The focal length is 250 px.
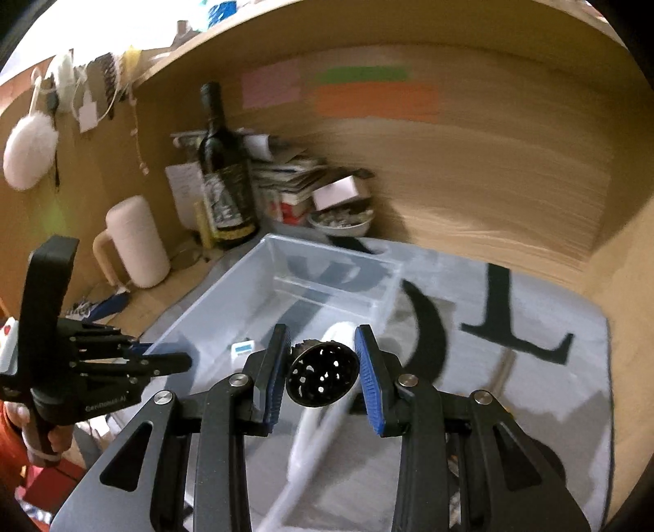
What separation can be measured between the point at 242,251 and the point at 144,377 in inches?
10.56

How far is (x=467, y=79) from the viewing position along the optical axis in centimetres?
23.5

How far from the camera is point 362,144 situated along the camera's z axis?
0.385 m

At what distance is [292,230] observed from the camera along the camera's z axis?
404 millimetres

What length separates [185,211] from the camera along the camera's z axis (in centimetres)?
46.0

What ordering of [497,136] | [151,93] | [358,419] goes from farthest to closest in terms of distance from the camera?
1. [151,93]
2. [497,136]
3. [358,419]

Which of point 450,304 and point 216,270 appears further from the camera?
point 216,270

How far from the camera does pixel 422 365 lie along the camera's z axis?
22.7cm

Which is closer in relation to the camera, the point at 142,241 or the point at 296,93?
the point at 142,241

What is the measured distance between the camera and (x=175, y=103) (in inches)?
14.21

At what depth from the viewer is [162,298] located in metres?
0.355

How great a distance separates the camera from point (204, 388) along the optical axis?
0.720 ft

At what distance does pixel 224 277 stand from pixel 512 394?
0.320 m

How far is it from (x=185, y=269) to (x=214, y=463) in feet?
1.444

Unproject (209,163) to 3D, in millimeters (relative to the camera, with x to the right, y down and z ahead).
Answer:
(-160, -156, 315)

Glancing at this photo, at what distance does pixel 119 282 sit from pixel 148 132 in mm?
284

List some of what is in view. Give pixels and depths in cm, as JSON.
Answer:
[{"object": "black perforated strainer", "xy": [321, 375], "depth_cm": 10.4}]

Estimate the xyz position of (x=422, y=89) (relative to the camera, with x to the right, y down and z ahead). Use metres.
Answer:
(0.150, -0.270, 0.282)
